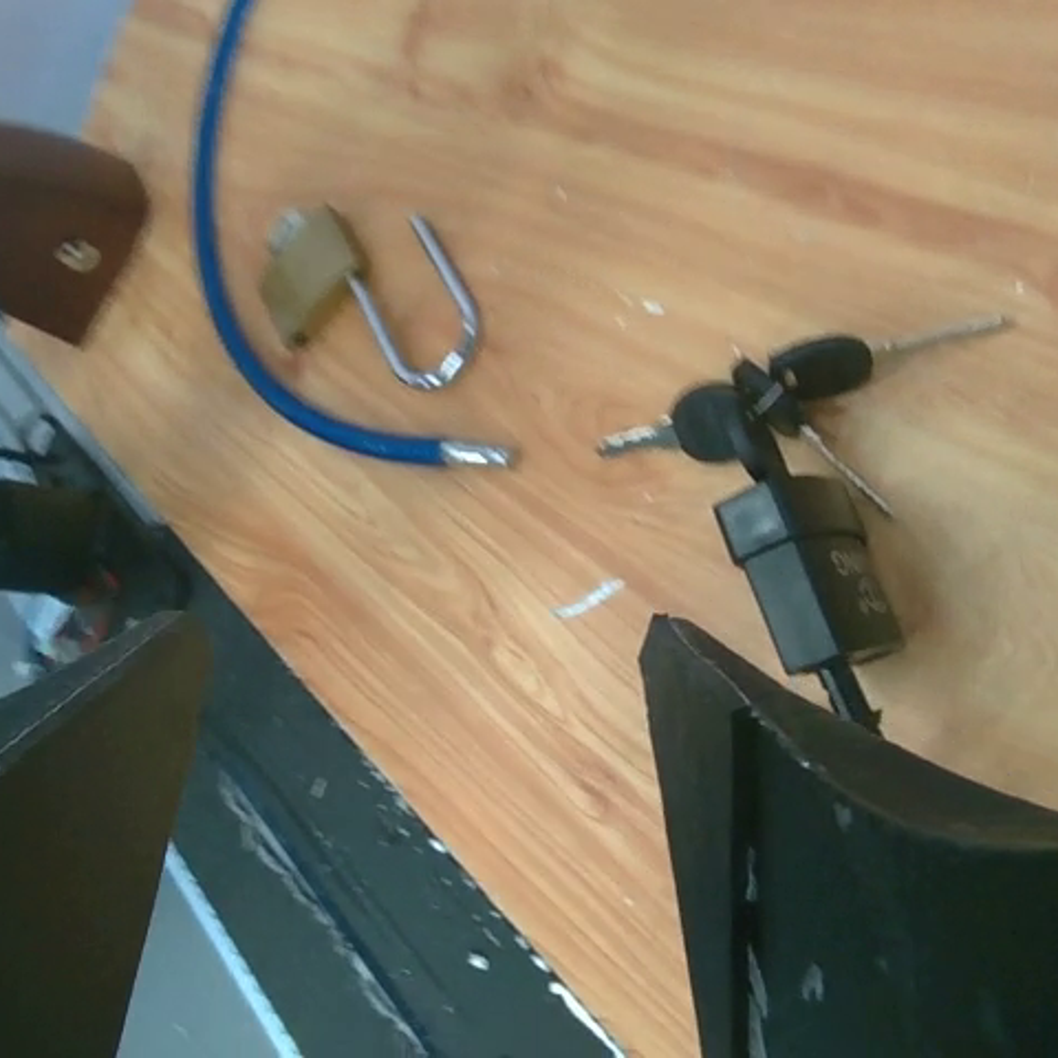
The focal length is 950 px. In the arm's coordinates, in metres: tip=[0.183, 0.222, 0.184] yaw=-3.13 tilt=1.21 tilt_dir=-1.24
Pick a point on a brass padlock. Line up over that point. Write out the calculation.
Brass padlock: pixel (314, 265)
Spot straight below the gripper: (813, 682)
Offset right in the image ≈ -0.211 m
Offset up in the image ≈ 0.200 m
Image right, in the arm's axes = (cos(yaw), sin(yaw)) = (cos(-3.13), sin(-3.13)) = (-1.000, -0.012)
Image up, in the arm's axes = (-sin(yaw), cos(yaw)) = (0.012, -1.000)
Move = offset right × image right + offset up × image up = -0.211 × (-1.000, -0.012) + 0.200 × (0.012, -1.000) = (0.213, -0.197) m
Target = tip + move = (0.183, 0.222) + (0.213, -0.197) = (0.396, 0.025) m
Length of the move = √(0.213² + (-0.197)²) = 0.290 m
Lined up before moving (within 0.02 m)? 0.290 ≥ 0.02, so no
